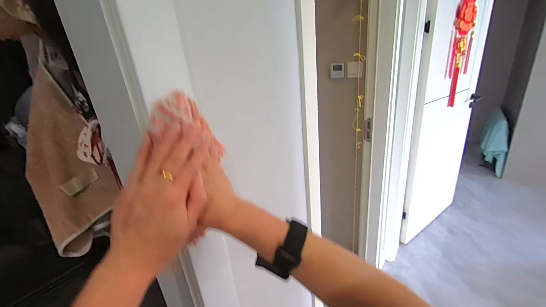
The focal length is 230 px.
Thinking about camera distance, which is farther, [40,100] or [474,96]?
[474,96]

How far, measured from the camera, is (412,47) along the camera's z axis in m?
1.229

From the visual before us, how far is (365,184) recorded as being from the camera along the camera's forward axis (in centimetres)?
155.5

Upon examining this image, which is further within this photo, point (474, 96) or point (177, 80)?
point (474, 96)

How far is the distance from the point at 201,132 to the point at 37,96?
0.539 m

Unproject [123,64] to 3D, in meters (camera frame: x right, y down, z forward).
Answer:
(-0.153, -0.091, 0.240)

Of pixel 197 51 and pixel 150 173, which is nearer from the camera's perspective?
pixel 150 173

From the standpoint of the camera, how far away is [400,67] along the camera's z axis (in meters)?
1.277

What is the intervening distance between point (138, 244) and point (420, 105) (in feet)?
5.653

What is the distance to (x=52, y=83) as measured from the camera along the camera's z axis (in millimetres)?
549

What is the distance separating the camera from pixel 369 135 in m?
1.418

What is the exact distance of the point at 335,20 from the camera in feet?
5.239

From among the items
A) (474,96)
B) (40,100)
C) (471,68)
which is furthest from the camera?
(474,96)

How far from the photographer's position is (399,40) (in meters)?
1.195

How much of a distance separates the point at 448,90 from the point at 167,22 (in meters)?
1.975

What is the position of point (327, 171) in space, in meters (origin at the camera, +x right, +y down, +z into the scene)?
(0.516, 0.169, 2.206)

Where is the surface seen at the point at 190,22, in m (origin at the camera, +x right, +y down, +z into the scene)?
(-0.155, -0.248, 0.445)

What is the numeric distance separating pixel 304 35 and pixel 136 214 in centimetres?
43.9

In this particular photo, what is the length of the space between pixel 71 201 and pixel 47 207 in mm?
50

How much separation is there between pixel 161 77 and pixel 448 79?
1.966 meters

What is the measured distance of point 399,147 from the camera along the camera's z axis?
146.2cm

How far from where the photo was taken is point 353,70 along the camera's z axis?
1.399 metres

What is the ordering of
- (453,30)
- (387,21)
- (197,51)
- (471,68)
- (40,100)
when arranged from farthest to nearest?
(471,68)
(453,30)
(387,21)
(40,100)
(197,51)
